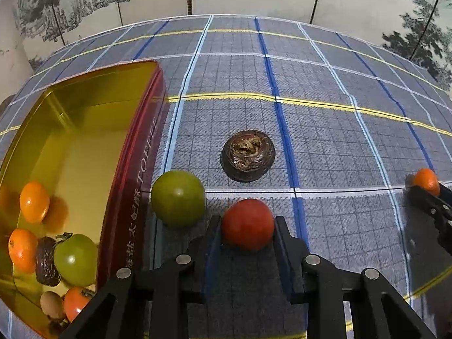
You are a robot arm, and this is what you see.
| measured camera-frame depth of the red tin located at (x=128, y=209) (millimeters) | 103 |
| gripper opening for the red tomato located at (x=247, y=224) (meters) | 0.030 |
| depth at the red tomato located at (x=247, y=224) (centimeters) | 10.2 |
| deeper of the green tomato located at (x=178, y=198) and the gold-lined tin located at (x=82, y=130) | gold-lined tin |
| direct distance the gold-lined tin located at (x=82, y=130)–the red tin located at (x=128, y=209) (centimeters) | 14.5 |
